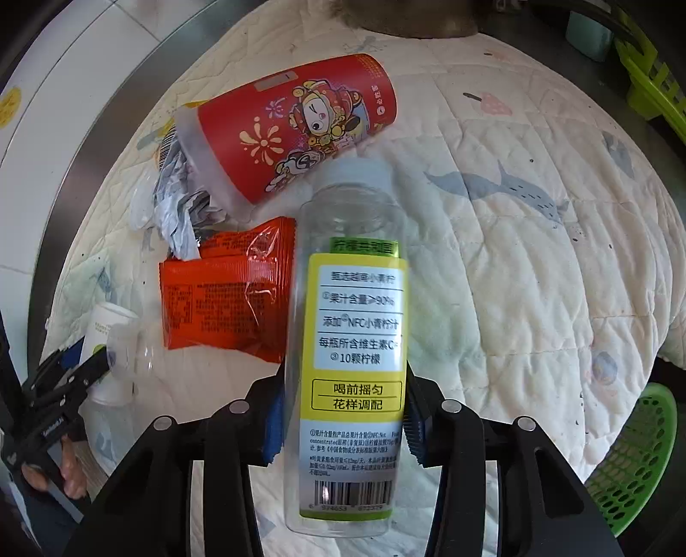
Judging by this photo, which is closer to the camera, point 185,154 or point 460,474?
point 460,474

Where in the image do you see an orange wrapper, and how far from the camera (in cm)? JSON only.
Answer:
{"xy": [223, 300], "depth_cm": 13.6}

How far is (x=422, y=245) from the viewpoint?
13.6 cm

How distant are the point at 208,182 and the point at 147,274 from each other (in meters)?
0.157

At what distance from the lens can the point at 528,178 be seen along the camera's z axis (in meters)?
0.121

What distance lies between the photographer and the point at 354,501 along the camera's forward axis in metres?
0.069

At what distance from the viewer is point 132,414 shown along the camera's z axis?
192mm

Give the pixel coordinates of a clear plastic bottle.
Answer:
[352,343]

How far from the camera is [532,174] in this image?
120 mm

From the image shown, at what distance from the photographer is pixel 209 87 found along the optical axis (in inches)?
8.31

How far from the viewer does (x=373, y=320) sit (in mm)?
85

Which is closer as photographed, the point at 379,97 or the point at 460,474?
the point at 460,474

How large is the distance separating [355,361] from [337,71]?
0.467 feet

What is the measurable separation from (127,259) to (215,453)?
27.5 cm

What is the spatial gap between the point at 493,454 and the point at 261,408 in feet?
0.257

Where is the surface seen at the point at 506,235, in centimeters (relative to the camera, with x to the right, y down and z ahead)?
(9.0, -3.1, 12.2)

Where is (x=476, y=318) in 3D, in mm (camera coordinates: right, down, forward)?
(69, 14, 122)

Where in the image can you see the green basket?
(633,462)

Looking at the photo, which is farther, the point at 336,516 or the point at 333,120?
the point at 333,120

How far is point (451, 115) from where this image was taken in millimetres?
142

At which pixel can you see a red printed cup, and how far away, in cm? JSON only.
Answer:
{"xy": [290, 129], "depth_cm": 11.2}
